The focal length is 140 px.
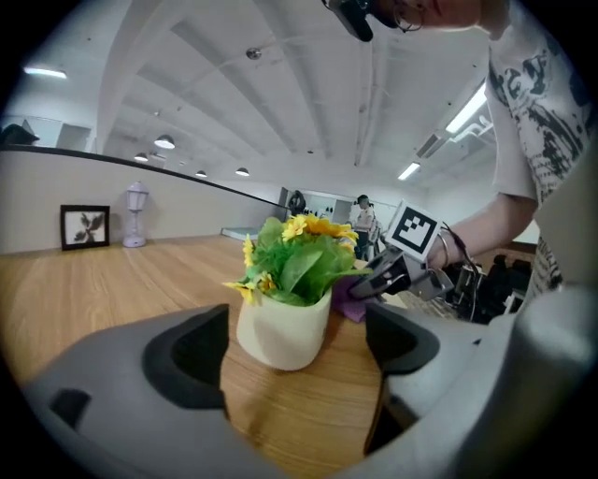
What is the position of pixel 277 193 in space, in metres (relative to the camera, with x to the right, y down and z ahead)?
(-0.898, -1.911, 5.715)

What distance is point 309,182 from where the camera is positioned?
17.963ft

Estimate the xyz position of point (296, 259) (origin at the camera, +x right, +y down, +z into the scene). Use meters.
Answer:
(-0.003, 0.020, 0.133)

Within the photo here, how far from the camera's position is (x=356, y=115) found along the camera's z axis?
248.2 centimetres

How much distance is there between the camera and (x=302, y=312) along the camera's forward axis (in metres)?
0.115

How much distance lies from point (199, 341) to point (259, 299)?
68 mm

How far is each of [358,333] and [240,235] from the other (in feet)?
2.075

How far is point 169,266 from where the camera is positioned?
253 millimetres

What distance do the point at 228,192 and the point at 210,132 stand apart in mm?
5062

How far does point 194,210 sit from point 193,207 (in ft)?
0.044

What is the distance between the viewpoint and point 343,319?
218 mm

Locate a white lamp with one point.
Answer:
(137, 200)

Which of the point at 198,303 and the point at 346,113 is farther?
the point at 346,113

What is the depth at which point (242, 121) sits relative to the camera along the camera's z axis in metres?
3.198

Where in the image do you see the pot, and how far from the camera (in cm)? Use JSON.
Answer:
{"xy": [279, 327], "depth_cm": 11.6}

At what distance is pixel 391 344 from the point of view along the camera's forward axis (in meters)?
0.065

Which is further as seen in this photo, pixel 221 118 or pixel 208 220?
pixel 221 118

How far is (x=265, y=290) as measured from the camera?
0.130 metres

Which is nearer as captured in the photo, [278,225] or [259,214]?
[278,225]
